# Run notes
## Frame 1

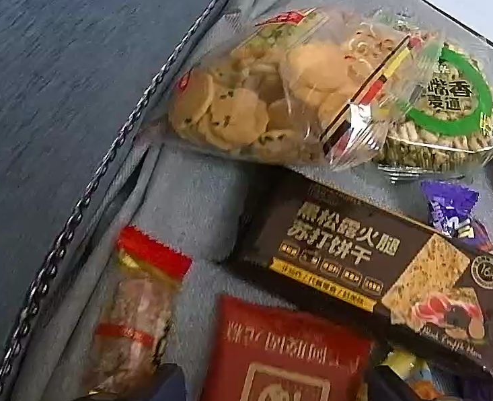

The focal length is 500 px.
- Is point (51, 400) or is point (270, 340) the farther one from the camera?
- point (270, 340)
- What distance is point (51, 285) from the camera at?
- ~14.4 cm
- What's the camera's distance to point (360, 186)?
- ~21.3 cm
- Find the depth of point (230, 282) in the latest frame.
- ~18.2 cm
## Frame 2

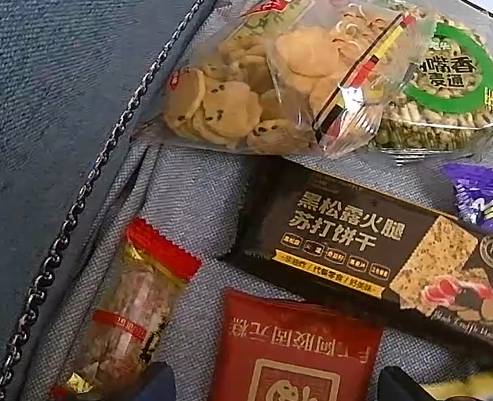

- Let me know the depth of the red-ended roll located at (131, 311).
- ~15.6 cm
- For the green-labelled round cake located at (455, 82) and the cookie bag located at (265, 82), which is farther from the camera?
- the green-labelled round cake
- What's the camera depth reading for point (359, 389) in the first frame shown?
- ~15.9 cm
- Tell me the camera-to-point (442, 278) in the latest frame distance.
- ~15.3 cm
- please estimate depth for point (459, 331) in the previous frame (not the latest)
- ~15.2 cm
